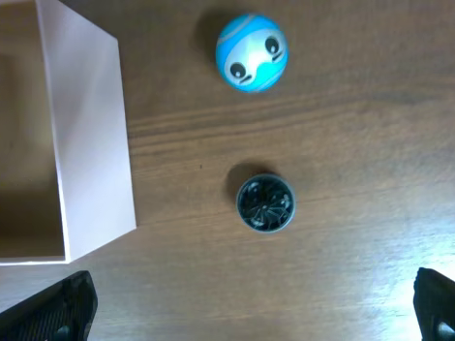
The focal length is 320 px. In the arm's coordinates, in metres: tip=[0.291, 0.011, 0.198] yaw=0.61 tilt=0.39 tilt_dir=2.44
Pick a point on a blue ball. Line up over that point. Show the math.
Blue ball: pixel (252, 45)
Spot straight below the gripper: (268, 202)
Error right in the picture ≈ -0.012 m
Error up in the picture ≈ 0.124 m
Picture right, in the arm's axes = (cos(yaw), sin(yaw)) = (cos(0.61), sin(0.61)) = (0.820, 0.573)
Picture up, in the arm's axes = (-sin(yaw), cos(yaw)) = (-0.573, 0.820)
Move = error right × picture right + error up × picture up = -0.012 × (0.820, 0.573) + 0.124 × (-0.573, 0.820) = (-0.081, 0.095) m
Goal = tip + move = (0.291, 0.011) + (-0.081, 0.095) = (0.210, 0.106) m
Length of the move = √((-0.081)² + 0.095²) = 0.125 m
Lined up to begin with (within 0.02 m)? 0.125 ≥ 0.02, so no
